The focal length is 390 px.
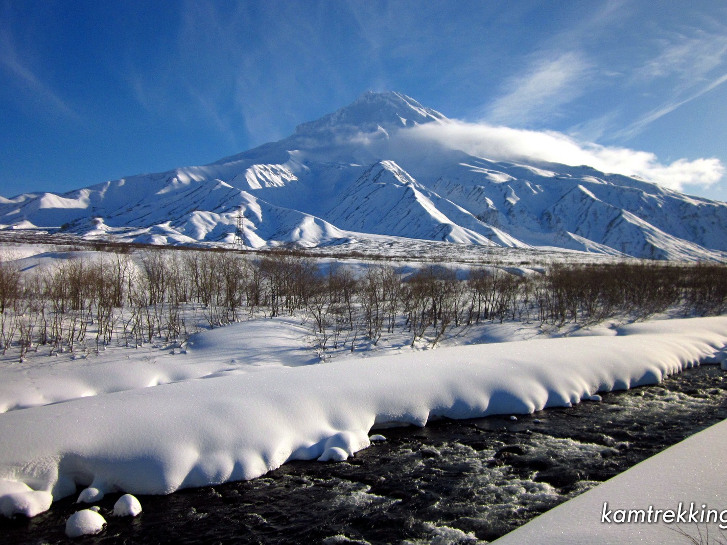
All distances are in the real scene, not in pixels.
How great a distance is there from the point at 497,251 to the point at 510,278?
53780mm

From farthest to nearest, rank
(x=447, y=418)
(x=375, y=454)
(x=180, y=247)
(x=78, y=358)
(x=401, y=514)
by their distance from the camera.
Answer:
(x=180, y=247) → (x=78, y=358) → (x=447, y=418) → (x=375, y=454) → (x=401, y=514)

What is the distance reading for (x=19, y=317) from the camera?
1217 cm

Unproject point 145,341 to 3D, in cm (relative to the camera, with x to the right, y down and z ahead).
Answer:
(-711, 228, 1284)

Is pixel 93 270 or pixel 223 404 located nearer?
pixel 223 404

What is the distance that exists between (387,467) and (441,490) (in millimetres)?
1011

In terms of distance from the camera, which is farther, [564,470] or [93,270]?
[93,270]

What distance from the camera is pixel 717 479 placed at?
13.8 feet

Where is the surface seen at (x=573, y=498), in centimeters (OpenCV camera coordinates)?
(255, 274, 457)

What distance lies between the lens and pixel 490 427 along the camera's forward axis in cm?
779

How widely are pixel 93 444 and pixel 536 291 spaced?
21733 mm

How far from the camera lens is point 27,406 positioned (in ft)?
26.1

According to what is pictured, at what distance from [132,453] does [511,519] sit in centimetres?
541

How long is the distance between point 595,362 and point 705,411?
2412 mm

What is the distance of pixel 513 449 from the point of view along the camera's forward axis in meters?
6.80

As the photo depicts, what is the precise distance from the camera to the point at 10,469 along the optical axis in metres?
5.37

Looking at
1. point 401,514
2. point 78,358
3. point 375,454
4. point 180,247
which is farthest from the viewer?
point 180,247

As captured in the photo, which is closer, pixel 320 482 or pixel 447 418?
pixel 320 482

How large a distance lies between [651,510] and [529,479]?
2098 mm

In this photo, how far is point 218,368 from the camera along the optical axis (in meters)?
10.6

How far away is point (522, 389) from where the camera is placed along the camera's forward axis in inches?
345

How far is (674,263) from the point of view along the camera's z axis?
50323 millimetres

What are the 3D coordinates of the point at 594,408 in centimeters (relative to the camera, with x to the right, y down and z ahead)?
(522, 308, 852)
